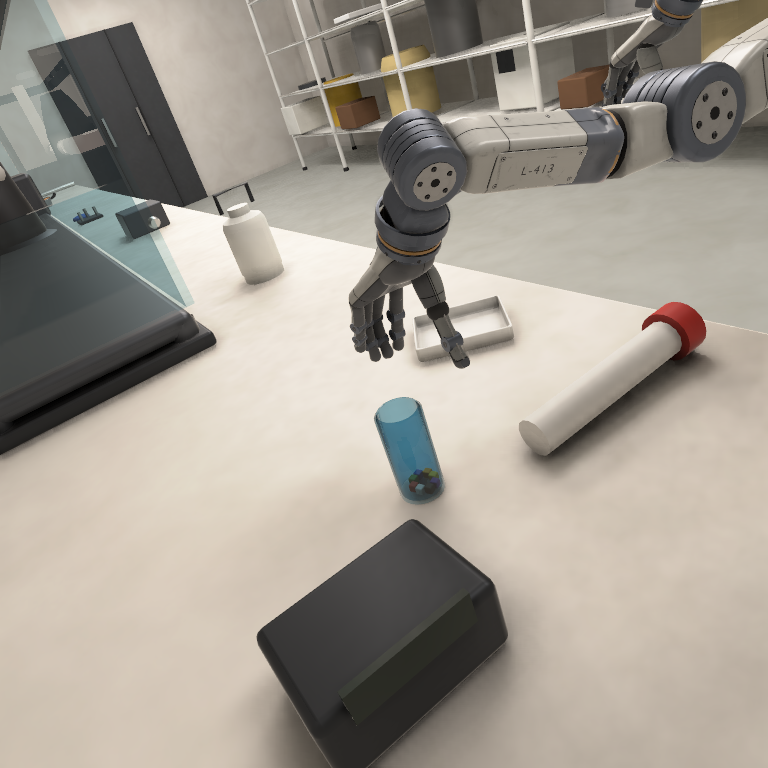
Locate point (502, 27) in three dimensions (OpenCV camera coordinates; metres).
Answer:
(1.123, -3.379, 5.567)

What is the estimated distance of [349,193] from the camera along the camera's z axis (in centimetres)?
610.9

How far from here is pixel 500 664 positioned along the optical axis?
49.9cm

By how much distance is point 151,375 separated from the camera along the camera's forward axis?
123.0 centimetres

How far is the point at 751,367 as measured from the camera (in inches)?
28.69

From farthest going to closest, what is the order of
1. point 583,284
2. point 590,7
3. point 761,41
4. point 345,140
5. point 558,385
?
1. point 345,140
2. point 590,7
3. point 583,284
4. point 558,385
5. point 761,41

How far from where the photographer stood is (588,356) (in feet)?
2.79

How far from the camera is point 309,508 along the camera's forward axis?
0.74m

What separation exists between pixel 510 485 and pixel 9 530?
754 millimetres

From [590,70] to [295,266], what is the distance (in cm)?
360.3

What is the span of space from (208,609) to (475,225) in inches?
150.98

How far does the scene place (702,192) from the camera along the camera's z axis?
11.414 feet

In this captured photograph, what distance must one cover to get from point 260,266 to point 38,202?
2969 mm

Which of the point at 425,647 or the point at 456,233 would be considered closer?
the point at 425,647

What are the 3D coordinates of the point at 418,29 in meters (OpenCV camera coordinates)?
(0.380, -3.906, 6.471)

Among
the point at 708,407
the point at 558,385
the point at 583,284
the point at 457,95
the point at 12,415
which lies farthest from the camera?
the point at 457,95

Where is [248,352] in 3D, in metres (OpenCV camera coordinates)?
(-0.278, -0.065, 1.205)

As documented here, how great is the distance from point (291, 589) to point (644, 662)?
350 mm

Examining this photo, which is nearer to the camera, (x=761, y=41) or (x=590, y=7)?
(x=761, y=41)

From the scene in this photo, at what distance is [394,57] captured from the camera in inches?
213.64

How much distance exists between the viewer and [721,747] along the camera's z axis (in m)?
0.41

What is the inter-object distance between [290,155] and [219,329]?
333.71 inches

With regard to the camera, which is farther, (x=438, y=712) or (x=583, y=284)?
(x=583, y=284)
